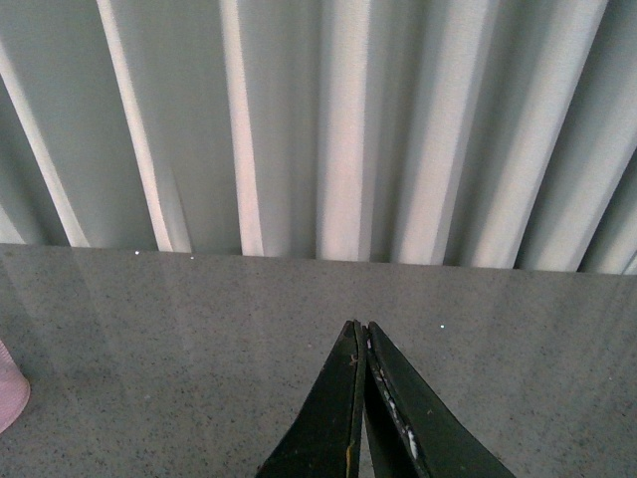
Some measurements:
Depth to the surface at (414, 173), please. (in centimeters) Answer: around 50 centimeters
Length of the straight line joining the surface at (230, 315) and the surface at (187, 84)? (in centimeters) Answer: around 28 centimeters
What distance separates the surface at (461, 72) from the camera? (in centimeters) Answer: around 42 centimeters
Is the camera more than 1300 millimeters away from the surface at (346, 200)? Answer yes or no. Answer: no
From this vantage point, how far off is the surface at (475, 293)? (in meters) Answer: around 0.51 meters
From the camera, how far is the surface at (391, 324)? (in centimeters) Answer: around 46 centimeters
